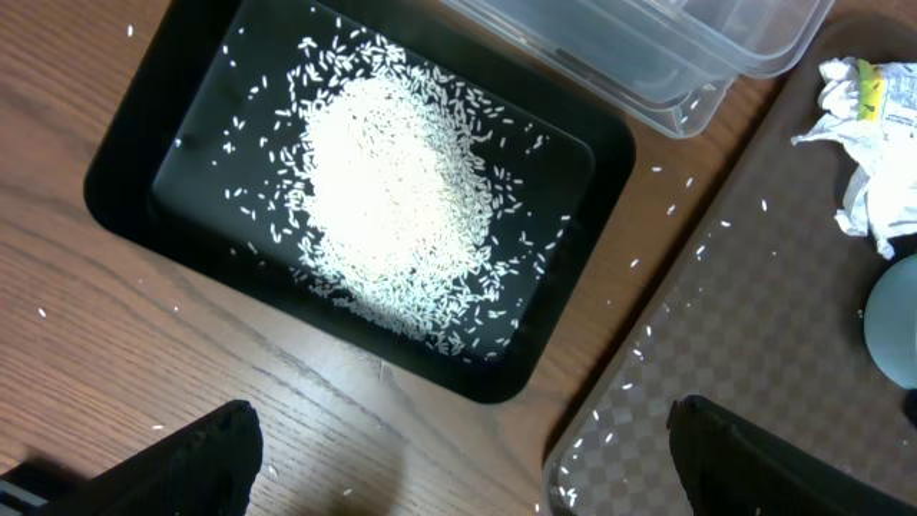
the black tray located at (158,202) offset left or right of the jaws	left: 18.9 centimeters
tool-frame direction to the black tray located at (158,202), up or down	down
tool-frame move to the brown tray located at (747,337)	right: 19.8 centimeters, down: 11.8 centimeters and forward: 19.3 centimeters
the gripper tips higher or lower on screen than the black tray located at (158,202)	lower
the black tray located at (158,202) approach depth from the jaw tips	20.3 centimeters
